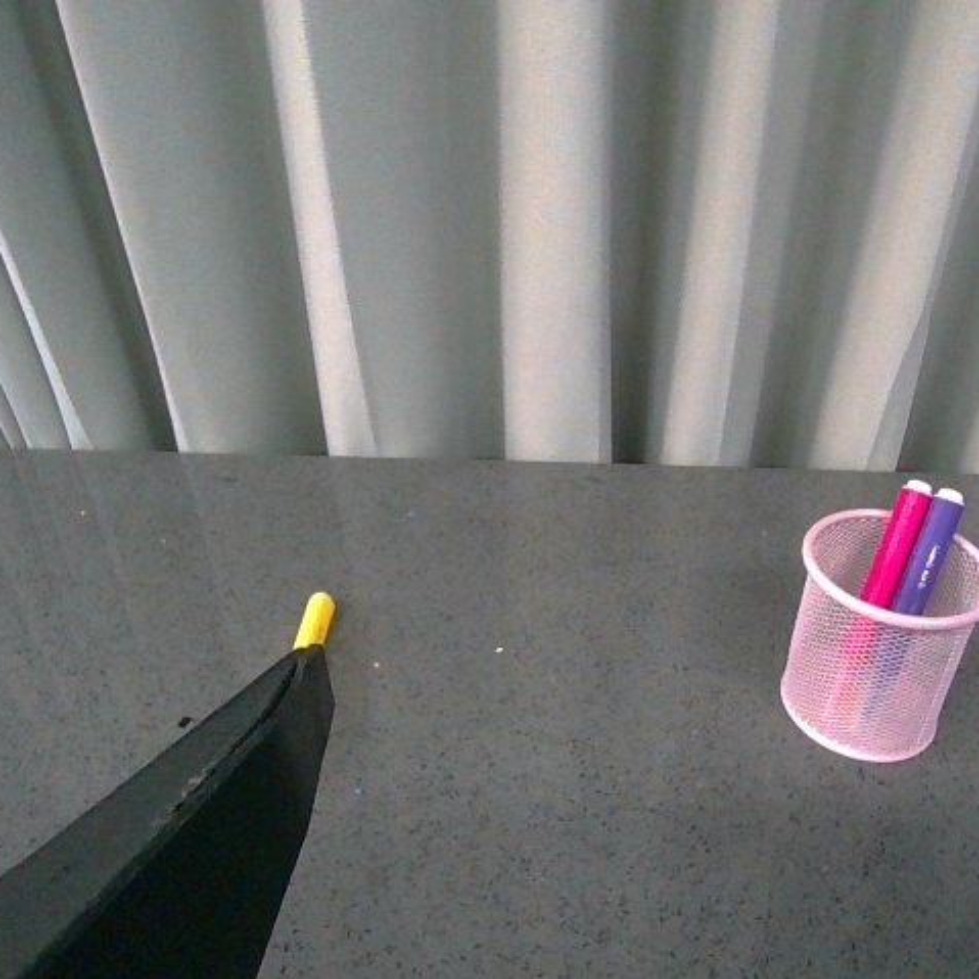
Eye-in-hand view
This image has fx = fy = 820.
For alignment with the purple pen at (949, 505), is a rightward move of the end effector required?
yes
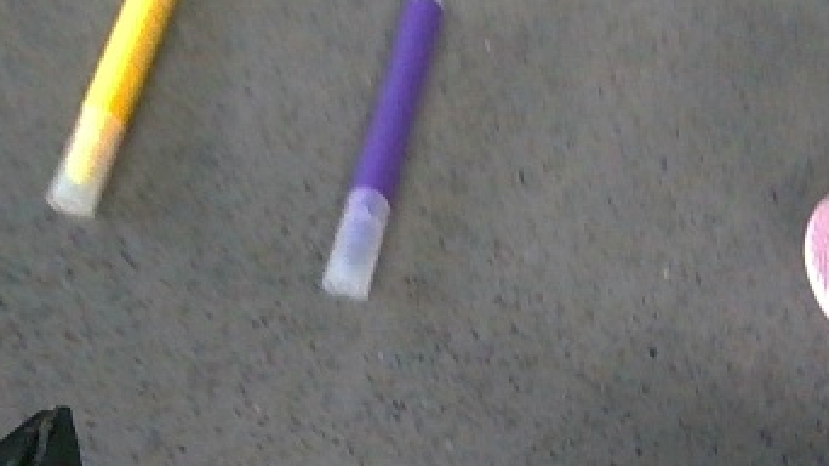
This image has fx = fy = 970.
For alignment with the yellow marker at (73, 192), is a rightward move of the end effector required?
no
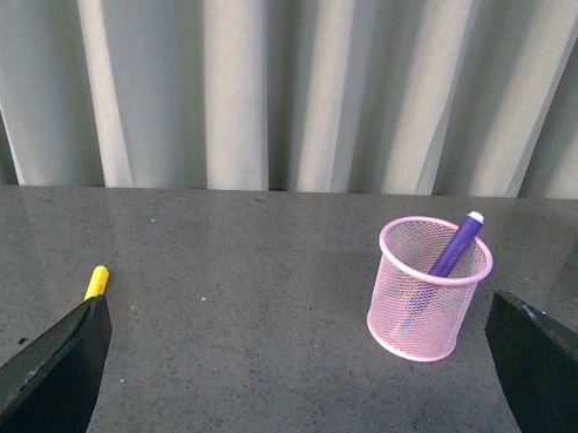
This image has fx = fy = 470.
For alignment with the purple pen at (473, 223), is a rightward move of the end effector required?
yes
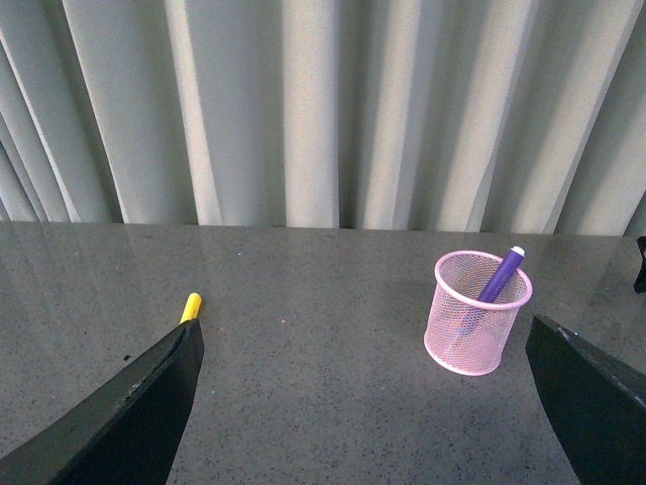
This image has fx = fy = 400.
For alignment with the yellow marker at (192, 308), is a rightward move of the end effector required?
no
